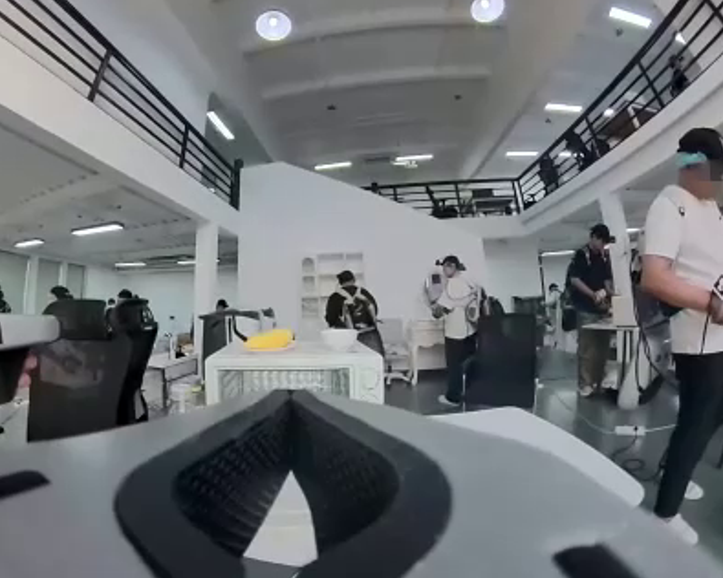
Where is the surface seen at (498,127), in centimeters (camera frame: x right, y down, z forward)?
(300.6, -320.1, 509.6)

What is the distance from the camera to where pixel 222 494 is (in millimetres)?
65

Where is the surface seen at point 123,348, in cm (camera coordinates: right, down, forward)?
(-95.4, 28.3, 86.2)

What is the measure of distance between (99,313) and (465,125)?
726.6 cm

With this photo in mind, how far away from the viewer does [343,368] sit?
0.680m

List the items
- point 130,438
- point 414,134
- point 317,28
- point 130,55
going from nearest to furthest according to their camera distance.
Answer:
point 130,438 → point 130,55 → point 317,28 → point 414,134

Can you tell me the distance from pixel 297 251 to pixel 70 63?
12.168 feet

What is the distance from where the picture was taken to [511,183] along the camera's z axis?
5708 mm

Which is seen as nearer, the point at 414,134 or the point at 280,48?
the point at 280,48

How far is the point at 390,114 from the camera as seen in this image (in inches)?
216.61

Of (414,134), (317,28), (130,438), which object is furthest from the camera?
(414,134)

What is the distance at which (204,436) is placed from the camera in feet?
0.214

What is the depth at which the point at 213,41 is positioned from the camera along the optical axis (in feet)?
9.338

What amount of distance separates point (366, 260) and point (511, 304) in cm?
327.4

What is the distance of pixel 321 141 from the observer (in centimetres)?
594.1

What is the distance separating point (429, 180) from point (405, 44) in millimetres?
3005

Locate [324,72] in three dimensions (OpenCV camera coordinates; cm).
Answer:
(-50.0, -414.7, 433.1)

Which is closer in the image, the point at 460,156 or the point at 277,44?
the point at 277,44

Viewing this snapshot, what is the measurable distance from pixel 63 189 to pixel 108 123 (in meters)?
1.455

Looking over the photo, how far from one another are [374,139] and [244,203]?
12.046 feet

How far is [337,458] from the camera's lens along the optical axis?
0.278 ft

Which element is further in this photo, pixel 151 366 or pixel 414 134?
pixel 414 134

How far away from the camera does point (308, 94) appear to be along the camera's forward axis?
15.489ft
